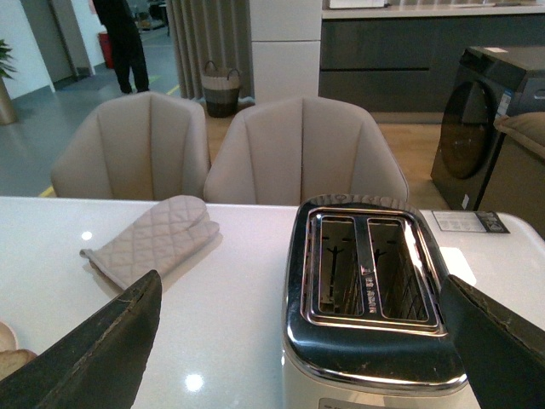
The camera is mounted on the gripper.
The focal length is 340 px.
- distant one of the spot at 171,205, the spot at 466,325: The spot at 171,205
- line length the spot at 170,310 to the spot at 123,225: 274mm
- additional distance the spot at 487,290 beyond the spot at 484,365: 475mm
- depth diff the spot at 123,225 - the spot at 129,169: -293mm
